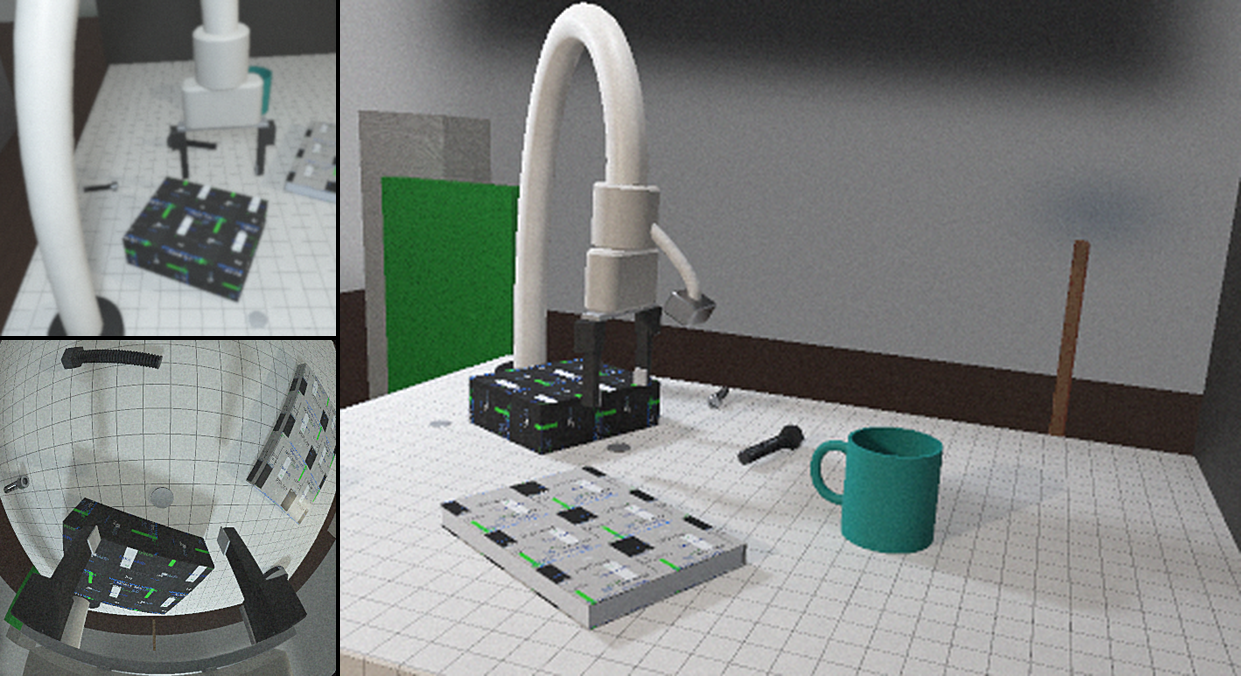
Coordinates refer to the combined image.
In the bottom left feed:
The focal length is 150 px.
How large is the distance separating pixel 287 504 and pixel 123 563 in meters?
0.224

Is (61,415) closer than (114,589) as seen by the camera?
Yes

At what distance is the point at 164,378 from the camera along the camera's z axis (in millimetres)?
105

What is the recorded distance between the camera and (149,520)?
17.8 centimetres

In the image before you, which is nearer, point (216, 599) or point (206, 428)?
point (206, 428)

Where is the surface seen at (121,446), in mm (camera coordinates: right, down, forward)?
(-47, -62, 135)

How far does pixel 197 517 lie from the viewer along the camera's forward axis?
0.181m

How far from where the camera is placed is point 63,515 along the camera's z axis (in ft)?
0.544

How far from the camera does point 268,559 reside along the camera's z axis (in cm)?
24.6

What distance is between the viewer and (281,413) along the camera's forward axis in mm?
119

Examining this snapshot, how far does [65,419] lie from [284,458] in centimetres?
25.2

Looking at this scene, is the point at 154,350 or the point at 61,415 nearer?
the point at 154,350

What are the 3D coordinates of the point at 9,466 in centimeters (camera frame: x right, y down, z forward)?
(-23.4, -6.2, 12.0)

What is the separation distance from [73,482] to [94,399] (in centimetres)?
9.6

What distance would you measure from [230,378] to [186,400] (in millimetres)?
61

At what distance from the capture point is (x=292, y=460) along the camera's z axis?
13.2cm

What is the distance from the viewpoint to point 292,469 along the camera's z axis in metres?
0.138
